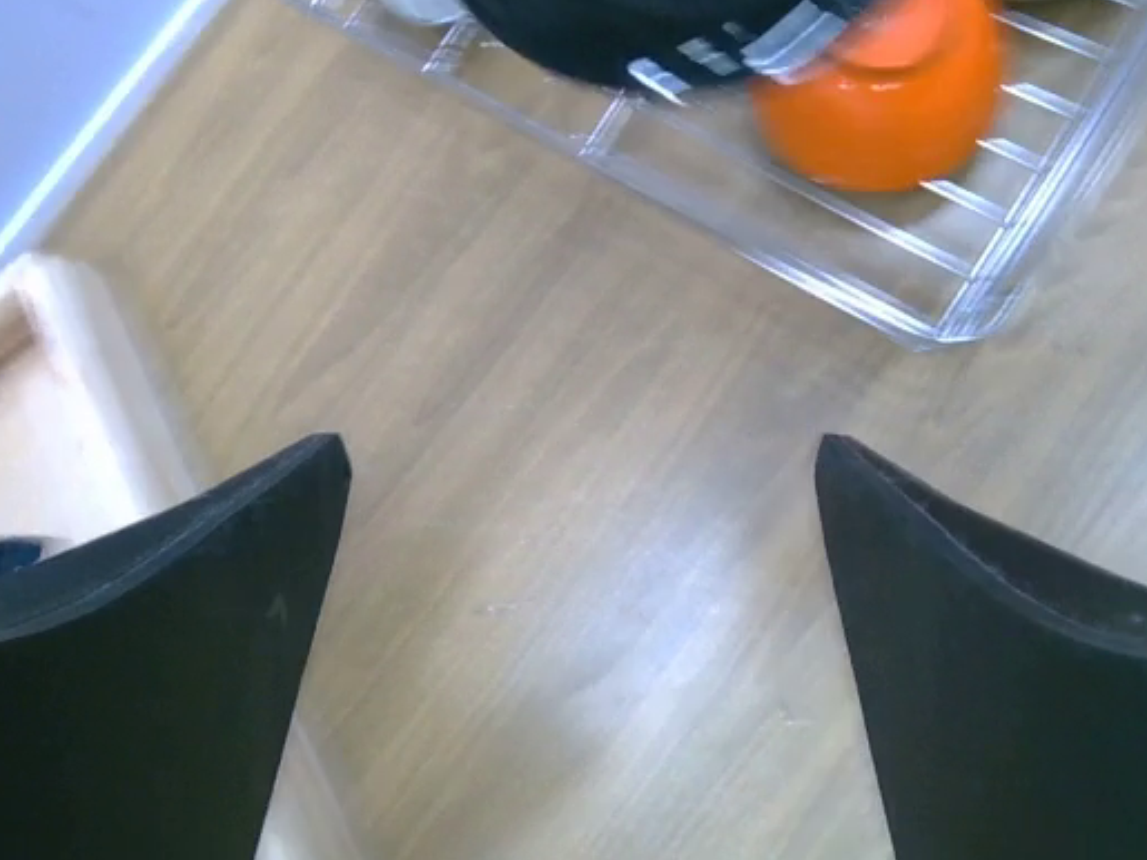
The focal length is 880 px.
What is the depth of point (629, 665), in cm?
41.3
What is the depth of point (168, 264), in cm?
52.7
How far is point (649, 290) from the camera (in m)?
0.45
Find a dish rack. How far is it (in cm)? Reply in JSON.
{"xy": [929, 266], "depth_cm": 41.6}
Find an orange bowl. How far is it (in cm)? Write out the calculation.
Location: (889, 112)
Opposite edges: (797, 170), (994, 21)
Apparent size = sqrt((994 - 797)**2 + (170 - 21)**2) = 247 px
Actual size ~ 10.3 cm
Depth = focal length * actual size / apparent size = 880 * 10.3 / 247 = 36.7 cm
